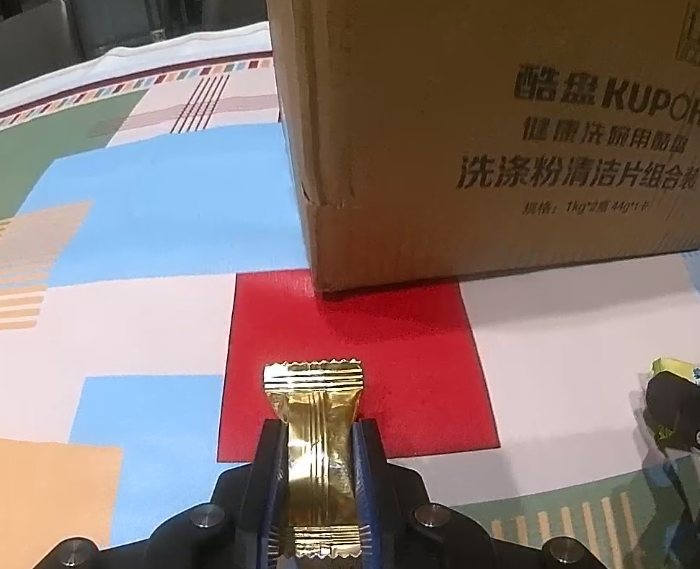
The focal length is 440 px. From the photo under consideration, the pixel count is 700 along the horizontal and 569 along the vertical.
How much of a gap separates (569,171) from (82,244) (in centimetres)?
23.9

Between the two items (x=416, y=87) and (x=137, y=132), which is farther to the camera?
(x=137, y=132)

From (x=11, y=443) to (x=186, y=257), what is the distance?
119 millimetres

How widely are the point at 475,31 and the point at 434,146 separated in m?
0.040

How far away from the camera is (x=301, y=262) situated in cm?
19.8

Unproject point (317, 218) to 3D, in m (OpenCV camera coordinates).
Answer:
(-0.011, -0.023, 0.150)

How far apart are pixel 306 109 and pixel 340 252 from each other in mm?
56

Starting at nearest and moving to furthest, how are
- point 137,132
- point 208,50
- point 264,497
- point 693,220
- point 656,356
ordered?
point 264,497, point 656,356, point 693,220, point 137,132, point 208,50

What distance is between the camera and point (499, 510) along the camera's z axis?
0.403ft

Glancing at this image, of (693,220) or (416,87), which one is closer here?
(416,87)

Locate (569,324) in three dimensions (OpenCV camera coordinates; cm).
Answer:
(9.5, 1.6, 17.4)

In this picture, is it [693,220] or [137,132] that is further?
[137,132]

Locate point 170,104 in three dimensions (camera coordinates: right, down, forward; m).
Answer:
(-0.151, -0.158, 0.339)

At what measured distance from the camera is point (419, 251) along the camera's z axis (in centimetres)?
16.9

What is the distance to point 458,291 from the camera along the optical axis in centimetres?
18.7

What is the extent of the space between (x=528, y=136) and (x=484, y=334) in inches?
3.08

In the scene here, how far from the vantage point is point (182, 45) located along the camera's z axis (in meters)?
0.491

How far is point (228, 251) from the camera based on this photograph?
0.671 feet

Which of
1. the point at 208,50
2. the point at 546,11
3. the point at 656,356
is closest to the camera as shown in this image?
the point at 546,11

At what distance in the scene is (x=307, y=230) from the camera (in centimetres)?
16.2

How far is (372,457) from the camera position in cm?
9.6

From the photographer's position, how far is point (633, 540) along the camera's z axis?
0.111m

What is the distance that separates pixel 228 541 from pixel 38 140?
413 mm
